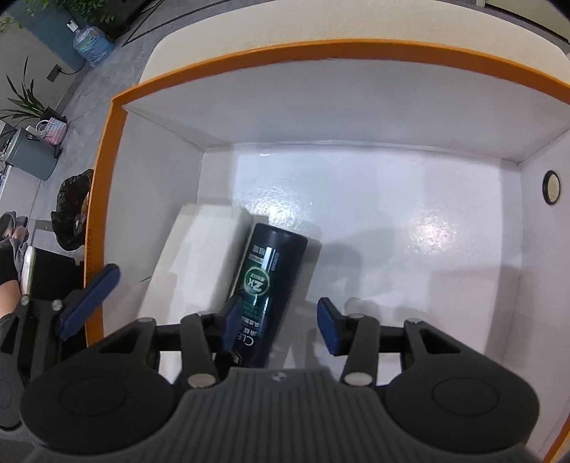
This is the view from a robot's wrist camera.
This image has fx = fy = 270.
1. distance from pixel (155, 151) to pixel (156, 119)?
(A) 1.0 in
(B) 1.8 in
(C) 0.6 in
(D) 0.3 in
A
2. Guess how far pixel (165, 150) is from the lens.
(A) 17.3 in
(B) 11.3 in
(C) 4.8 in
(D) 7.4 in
D
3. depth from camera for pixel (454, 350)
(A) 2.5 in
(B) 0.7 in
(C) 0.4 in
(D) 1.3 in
A
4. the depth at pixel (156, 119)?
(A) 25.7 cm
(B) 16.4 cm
B
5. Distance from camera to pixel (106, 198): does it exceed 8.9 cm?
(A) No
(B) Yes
B
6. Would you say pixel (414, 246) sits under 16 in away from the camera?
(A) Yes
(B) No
A
